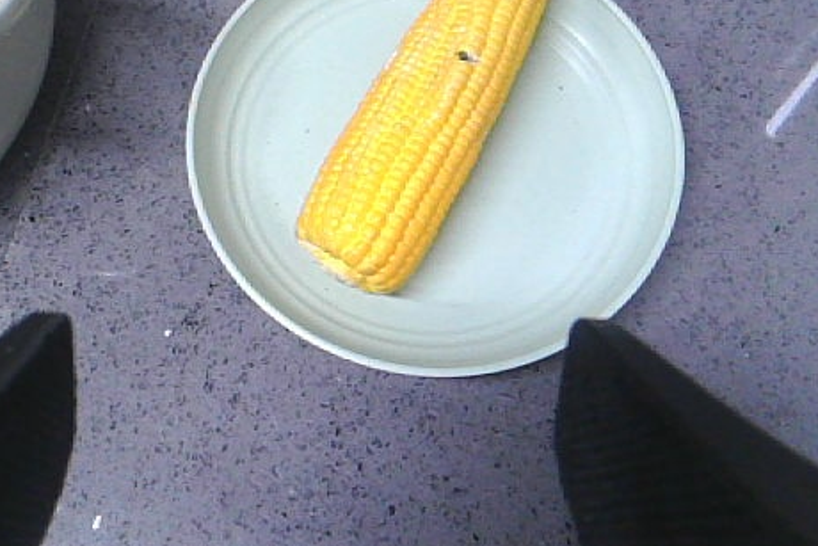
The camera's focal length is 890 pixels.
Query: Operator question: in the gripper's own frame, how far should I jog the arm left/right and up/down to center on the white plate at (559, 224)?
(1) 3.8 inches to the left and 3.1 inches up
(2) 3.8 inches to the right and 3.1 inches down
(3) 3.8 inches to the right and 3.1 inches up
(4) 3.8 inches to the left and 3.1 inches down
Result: 2
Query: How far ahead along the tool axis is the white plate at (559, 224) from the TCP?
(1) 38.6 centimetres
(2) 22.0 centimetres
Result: 2
